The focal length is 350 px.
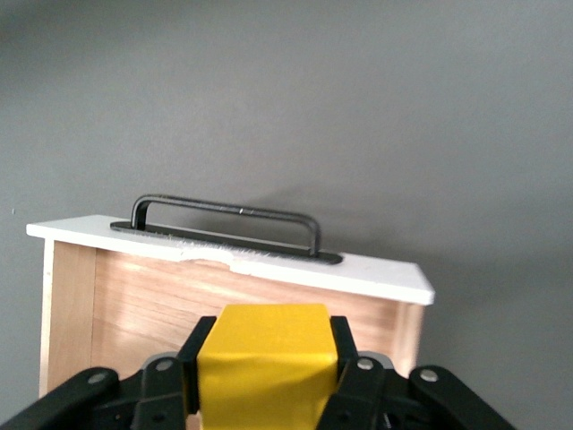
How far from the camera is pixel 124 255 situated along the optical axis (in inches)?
13.03

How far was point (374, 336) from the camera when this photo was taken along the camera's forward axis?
29.6cm

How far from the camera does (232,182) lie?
0.42m

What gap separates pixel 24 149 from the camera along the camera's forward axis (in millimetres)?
465

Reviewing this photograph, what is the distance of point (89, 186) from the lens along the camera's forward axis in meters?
0.46

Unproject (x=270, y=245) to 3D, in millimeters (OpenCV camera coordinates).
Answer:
(-15, 24, 283)

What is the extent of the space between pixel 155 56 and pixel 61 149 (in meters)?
0.18

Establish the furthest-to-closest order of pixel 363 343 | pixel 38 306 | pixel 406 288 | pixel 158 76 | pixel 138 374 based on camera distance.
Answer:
pixel 38 306 > pixel 158 76 > pixel 363 343 > pixel 406 288 > pixel 138 374

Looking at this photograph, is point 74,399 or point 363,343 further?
point 363,343

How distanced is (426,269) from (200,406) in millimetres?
333

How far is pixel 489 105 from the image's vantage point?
0.36m

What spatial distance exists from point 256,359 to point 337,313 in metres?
0.19

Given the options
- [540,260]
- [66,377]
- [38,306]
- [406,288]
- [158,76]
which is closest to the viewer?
[406,288]

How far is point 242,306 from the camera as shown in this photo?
159mm

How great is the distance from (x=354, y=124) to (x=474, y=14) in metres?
0.16

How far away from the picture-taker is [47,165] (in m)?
0.46

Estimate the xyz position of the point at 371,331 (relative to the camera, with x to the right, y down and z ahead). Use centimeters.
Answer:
(7.0, 9.9, 29.6)

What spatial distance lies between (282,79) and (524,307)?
0.37 metres

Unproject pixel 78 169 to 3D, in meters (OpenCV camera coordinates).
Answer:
(-0.279, -0.062, 0.456)

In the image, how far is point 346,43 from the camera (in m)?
0.37

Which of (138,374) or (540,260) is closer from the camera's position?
(138,374)

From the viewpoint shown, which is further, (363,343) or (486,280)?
(486,280)

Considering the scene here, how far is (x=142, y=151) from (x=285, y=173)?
0.18 m
